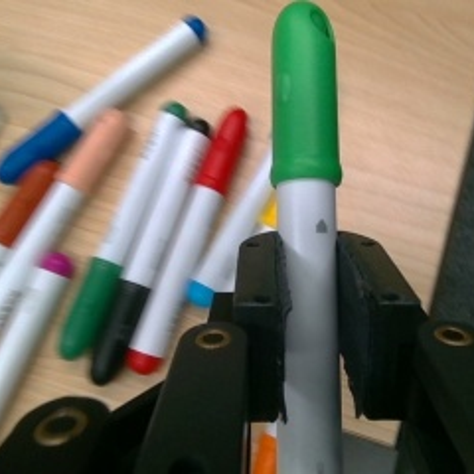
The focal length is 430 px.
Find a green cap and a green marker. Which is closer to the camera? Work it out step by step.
Green cap: pixel (307, 157), depth ≈ 10.2 cm
Green marker: pixel (93, 299), depth ≈ 19.5 cm
Comparison: 10.2 < 19.5
Closer to the camera: green cap
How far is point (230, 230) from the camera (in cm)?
20.4
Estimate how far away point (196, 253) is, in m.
0.204
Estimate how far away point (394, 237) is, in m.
0.214
